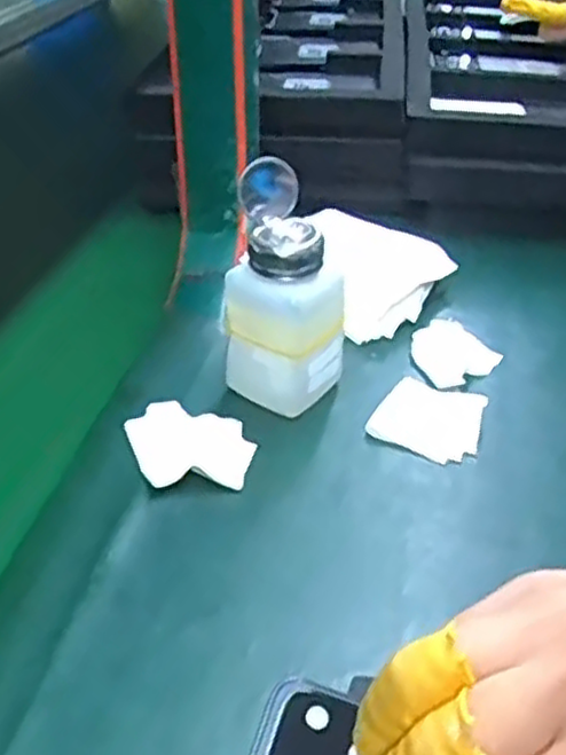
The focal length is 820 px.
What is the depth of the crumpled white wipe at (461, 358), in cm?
50.8
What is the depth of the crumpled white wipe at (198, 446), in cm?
42.7
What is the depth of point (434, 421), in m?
0.45
